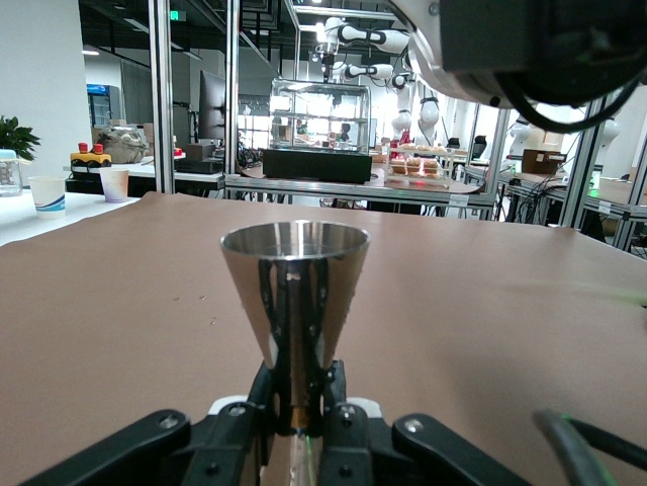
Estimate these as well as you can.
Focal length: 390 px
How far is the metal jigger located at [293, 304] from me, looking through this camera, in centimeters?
Roughly 10.8 centimeters from the viewpoint.
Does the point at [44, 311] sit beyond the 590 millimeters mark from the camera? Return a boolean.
false
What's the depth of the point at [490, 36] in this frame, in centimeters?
The camera is 17.3 centimeters from the point at [490, 36].
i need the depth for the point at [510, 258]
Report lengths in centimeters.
The camera is 76.7 centimeters from the point at [510, 258].
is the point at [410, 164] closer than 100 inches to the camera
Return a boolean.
true
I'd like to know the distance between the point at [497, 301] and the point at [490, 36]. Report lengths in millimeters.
Around 448 millimeters, point to point.
